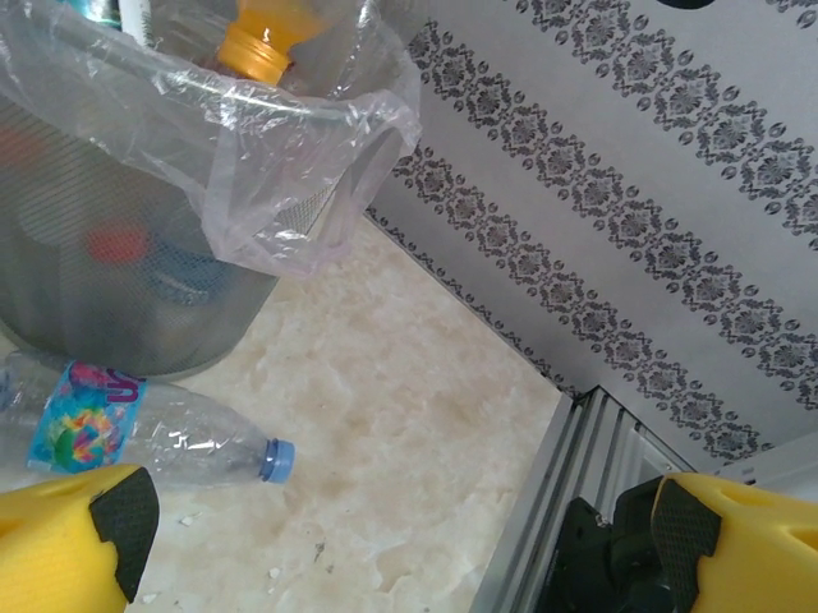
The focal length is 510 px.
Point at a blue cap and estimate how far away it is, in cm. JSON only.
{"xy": [277, 461], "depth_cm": 36.7}
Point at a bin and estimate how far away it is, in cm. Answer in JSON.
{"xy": [116, 273], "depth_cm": 30.3}
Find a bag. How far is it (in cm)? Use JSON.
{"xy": [300, 167], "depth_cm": 25.0}
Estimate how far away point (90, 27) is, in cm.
18.6
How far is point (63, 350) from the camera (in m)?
0.36
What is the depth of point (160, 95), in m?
0.20
